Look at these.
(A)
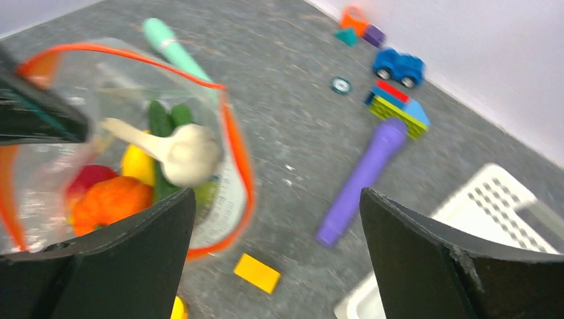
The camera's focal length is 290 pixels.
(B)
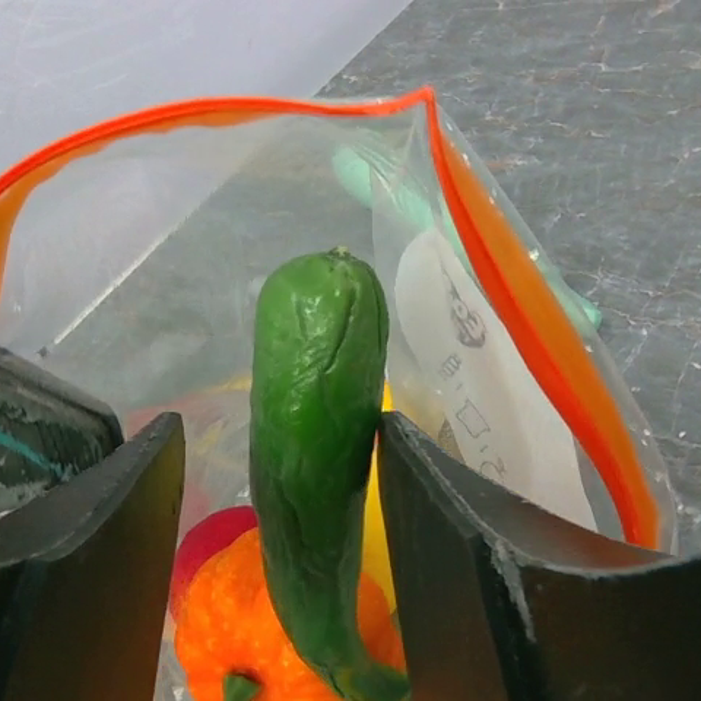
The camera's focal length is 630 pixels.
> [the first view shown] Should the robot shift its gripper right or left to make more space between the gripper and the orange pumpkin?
Right.
